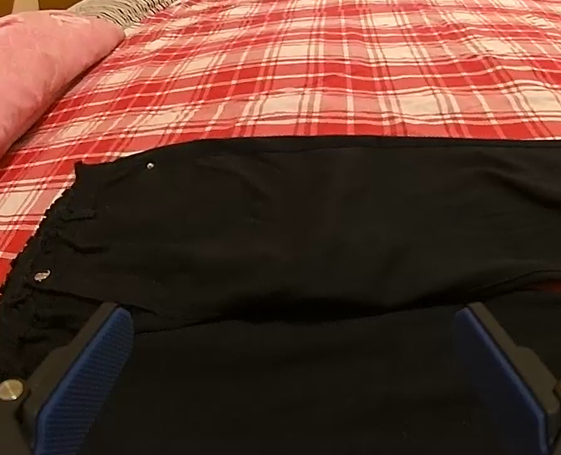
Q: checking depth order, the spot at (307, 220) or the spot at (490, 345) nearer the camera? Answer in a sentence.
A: Of the spot at (490, 345) and the spot at (307, 220), the one nearer the lens is the spot at (490, 345).
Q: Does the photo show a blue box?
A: no
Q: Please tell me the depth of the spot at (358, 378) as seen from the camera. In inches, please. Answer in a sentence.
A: Looking through the camera, the spot at (358, 378) is about 7.9 inches away.
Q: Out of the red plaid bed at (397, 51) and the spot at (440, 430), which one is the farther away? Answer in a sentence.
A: Of the red plaid bed at (397, 51) and the spot at (440, 430), the one with the larger depth is the red plaid bed at (397, 51).
